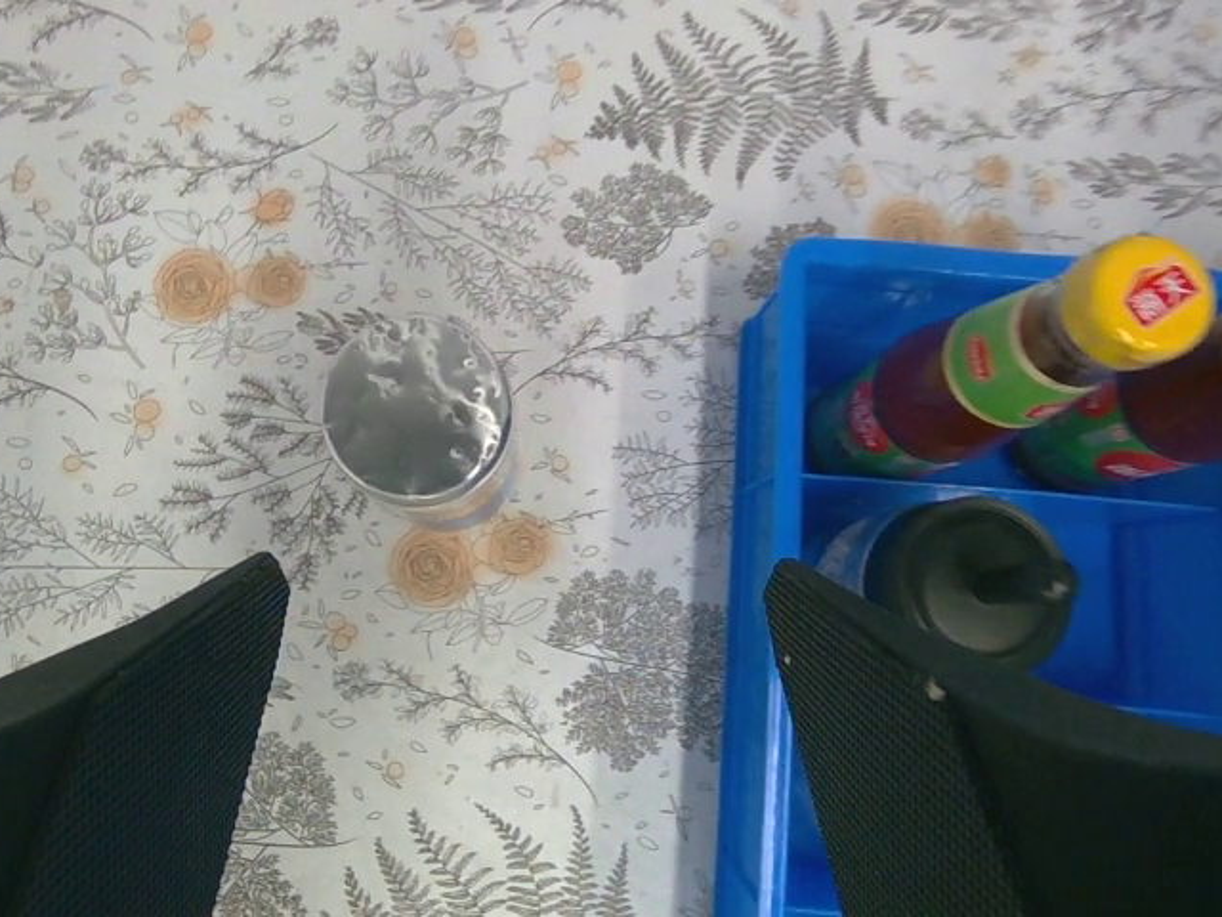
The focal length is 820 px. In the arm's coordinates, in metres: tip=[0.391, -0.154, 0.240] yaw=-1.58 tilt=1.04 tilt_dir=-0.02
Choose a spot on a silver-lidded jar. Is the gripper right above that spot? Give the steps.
Silver-lidded jar: at (415, 390)
Where the gripper would land: (521, 590)
Gap right in the image ≈ -0.033 m
Gap up in the image ≈ 0.056 m
Image right, in the arm's axes = (cos(yaw), sin(yaw)) = (cos(-1.58), sin(-1.58)) = (-0.009, -1.000)
Image up, in the arm's axes = (-sin(yaw), cos(yaw)) = (1.000, -0.009)
Move = gap right × image right + gap up × image up = -0.033 × (-0.009, -1.000) + 0.056 × (1.000, -0.009) = (0.056, 0.032) m
Goal = tip + move = (0.391, -0.154) + (0.056, 0.032) = (0.447, -0.122) m
Distance to move = √(0.056² + 0.032²) = 0.064 m
Lined up (within 0.02 m)? 0.064 ≥ 0.02, so no
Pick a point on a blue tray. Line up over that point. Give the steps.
Blue tray: at (1186, 640)
Where the gripper would land: (521, 590)
Gap right in the image ≈ 0.277 m
Gap up in the image ≈ -0.021 m
Image right, in the arm's axes = (cos(yaw), sin(yaw)) = (cos(-1.58), sin(-1.58)) = (-0.009, -1.000)
Image up, in the arm's axes = (-sin(yaw), cos(yaw)) = (1.000, -0.009)
Move = gap right × image right + gap up × image up = 0.277 × (-0.009, -1.000) + (-0.021) × (1.000, -0.009) = (-0.023, -0.277) m
Goal = tip + move = (0.391, -0.154) + (-0.023, -0.277) = (0.368, -0.431) m
Distance to move = √((-0.023)² + (-0.277)²) = 0.278 m
Lined up before the move (within 0.02 m)? 0.278 ≥ 0.02, so no
